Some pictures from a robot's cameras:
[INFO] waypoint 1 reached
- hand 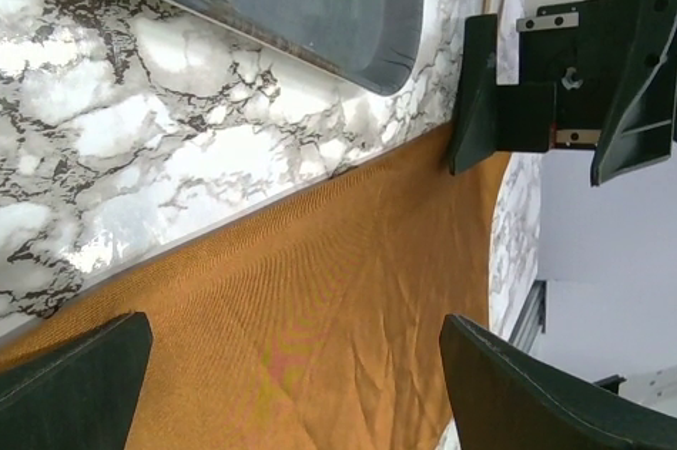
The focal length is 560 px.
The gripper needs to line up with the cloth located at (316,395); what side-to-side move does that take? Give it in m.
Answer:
Roughly 0.011 metres to the right.
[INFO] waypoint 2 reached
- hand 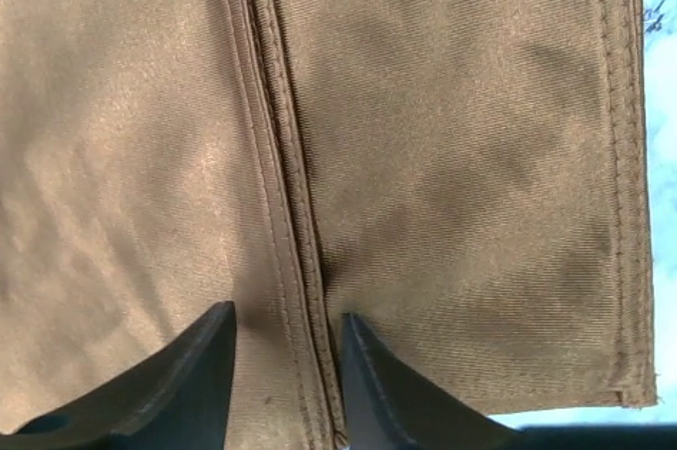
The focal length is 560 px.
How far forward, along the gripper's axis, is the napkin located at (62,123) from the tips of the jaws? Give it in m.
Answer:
0.044 metres or so.
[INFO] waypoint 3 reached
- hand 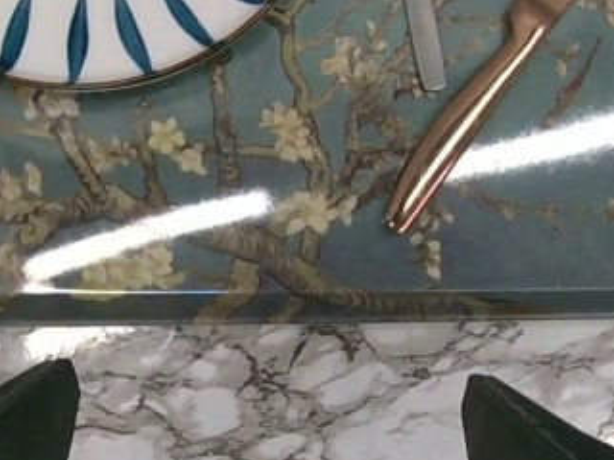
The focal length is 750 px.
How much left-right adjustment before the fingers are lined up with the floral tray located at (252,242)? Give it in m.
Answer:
0.011 metres to the left or so.
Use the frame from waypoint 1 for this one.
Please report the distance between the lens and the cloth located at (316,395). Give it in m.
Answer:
Around 0.250 metres.
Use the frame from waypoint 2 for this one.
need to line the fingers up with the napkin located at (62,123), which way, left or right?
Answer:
My answer: left.
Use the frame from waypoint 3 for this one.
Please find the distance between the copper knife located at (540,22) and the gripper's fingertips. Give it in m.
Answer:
I'd put it at 0.238 metres.
